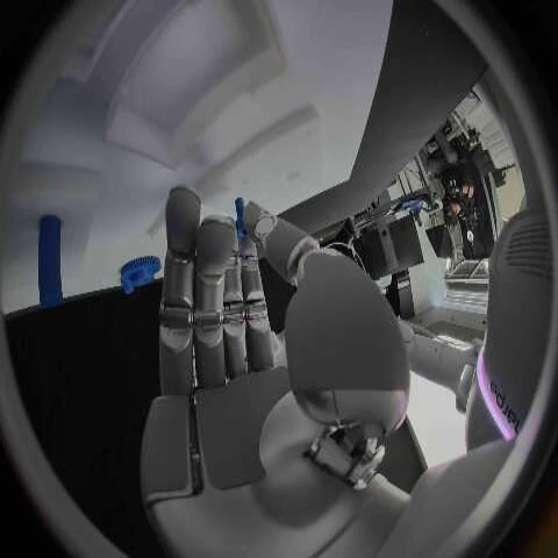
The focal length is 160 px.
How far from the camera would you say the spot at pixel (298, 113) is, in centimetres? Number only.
8.3

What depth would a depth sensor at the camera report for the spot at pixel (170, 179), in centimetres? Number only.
8.9

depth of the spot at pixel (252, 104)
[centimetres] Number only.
6.7

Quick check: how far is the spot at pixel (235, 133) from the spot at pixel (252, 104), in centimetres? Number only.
2.0

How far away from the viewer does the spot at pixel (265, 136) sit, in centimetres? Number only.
9.5

